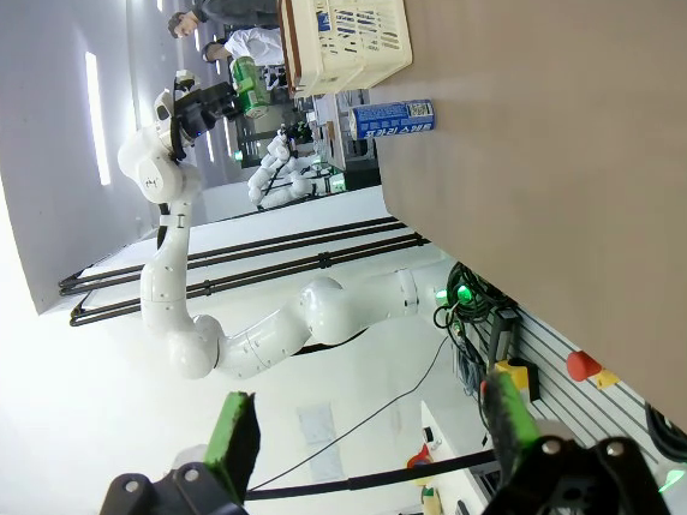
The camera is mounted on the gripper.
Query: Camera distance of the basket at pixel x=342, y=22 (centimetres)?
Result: 66.0 cm
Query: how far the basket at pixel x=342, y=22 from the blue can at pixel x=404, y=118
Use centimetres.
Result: 21.1 cm
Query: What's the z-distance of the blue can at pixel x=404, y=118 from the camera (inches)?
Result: 26.1 in
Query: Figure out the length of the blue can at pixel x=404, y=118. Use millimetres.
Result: 139 mm
